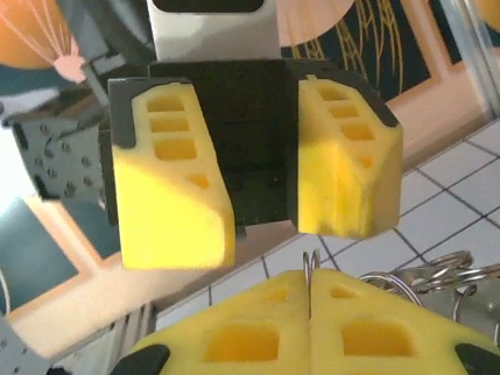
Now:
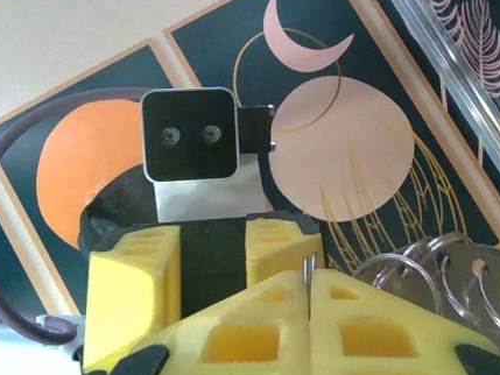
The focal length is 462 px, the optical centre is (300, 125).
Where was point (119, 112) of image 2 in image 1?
out of view
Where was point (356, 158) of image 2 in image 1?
out of view
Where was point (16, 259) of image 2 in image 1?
out of view
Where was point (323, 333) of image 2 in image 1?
on the gripper
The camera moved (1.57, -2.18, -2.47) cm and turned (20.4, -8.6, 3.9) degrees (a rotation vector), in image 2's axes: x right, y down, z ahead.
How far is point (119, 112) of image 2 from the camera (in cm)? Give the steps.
Match in image 1: out of view, so can't triangulate
Depth ≈ 77.7 cm
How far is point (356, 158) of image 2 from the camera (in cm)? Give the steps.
Match in image 1: out of view, so can't triangulate
Depth ≈ 80.2 cm
